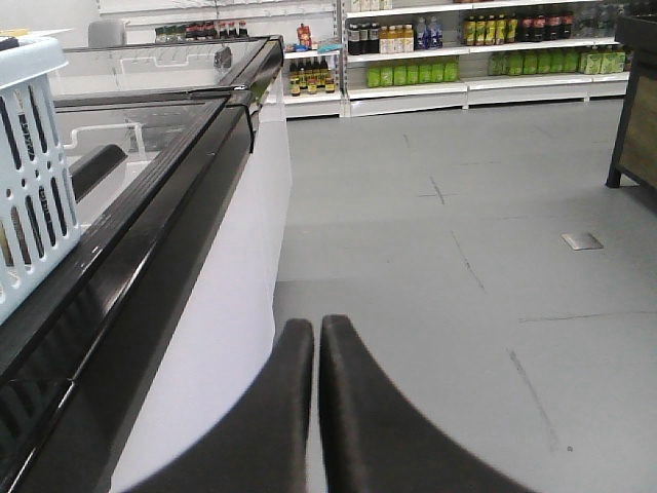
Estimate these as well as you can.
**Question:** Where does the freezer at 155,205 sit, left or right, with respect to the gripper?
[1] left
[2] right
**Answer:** 1

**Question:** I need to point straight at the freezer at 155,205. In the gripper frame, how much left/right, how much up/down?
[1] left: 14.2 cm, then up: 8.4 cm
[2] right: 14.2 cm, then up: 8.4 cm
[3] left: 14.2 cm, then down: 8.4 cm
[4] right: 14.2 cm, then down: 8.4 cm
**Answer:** 3

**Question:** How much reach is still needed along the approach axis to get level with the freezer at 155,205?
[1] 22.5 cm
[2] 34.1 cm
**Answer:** 2

